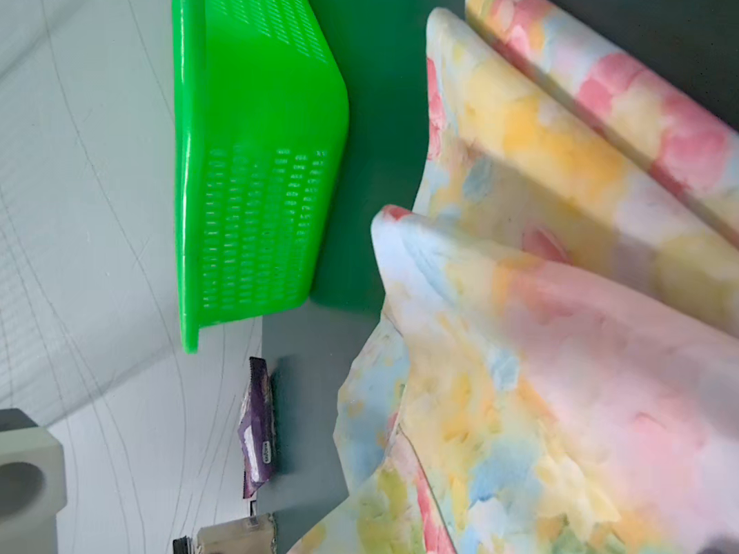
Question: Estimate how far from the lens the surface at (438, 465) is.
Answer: The camera is 17.8 centimetres from the surface at (438, 465).

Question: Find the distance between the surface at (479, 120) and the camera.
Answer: Around 16.2 centimetres.

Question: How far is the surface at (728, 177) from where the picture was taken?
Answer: Roughly 8.8 centimetres.

